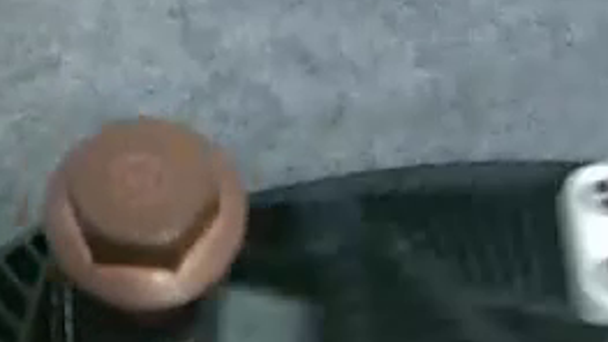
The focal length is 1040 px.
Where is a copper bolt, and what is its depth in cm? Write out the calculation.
Position in the image: (146, 199)
Edges: (56, 170), (231, 258)
Span in pixels = √((231 - 56)² + (258 - 170)²) = 196 px
True span ≈ 2.1 cm
Distance from the camera = focal length × true span / span in pixels = 1040 × 2.1 / 196 = 11.1 cm
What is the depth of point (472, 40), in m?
0.453
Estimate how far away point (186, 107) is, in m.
0.375
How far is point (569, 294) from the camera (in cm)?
13.2
